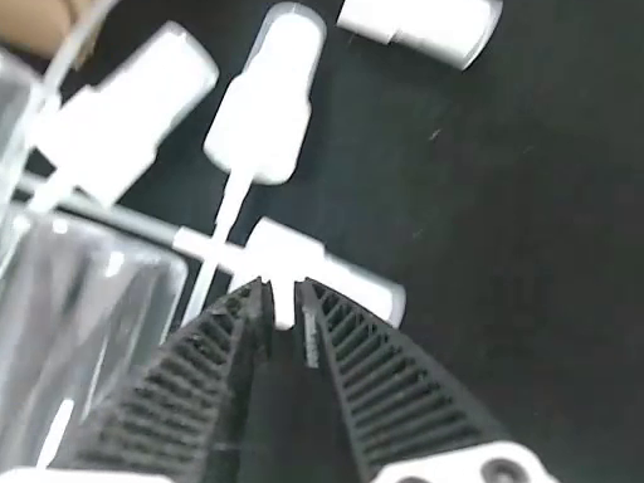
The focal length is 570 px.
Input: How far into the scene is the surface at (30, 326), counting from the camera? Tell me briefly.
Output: Looking through the camera, the surface at (30, 326) is about 13.6 cm away.
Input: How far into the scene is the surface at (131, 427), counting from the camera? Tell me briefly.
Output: Looking through the camera, the surface at (131, 427) is about 9.0 cm away.
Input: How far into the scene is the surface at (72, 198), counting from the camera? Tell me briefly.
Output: Looking through the camera, the surface at (72, 198) is about 14.7 cm away.
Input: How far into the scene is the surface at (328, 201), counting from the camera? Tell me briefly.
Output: Looking through the camera, the surface at (328, 201) is about 16.1 cm away.
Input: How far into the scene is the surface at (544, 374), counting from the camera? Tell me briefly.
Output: Looking through the camera, the surface at (544, 374) is about 17.4 cm away.
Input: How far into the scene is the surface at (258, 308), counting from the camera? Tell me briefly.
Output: Looking through the camera, the surface at (258, 308) is about 12.2 cm away.
